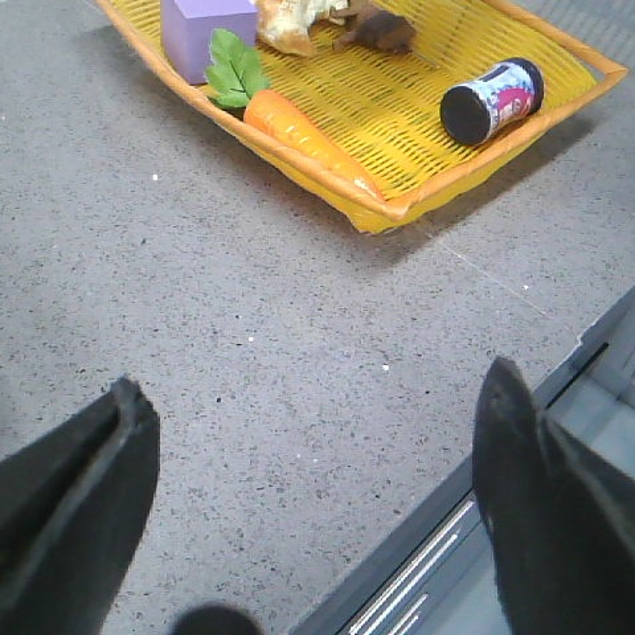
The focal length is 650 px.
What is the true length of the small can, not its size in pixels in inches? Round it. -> 3
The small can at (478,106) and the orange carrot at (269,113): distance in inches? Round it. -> 6
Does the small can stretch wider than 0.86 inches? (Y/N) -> Y
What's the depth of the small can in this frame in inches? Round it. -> 19
